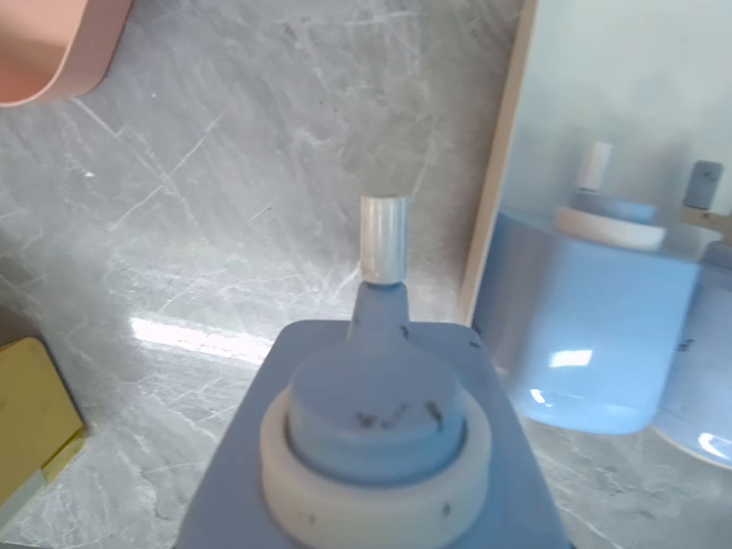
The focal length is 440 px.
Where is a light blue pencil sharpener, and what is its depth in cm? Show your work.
Pixel: (581, 303)
Opposite edges: (545, 422), (611, 198)
Apparent span = sqrt((611 - 545)**2 + (422 - 198)**2) = 234 px
True span ~ 7.5 cm
Depth = focal length * true span / apparent span = 440 * 7.5 / 234 = 14.1 cm
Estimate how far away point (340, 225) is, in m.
0.22
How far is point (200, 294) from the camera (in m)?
0.22
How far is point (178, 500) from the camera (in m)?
0.25
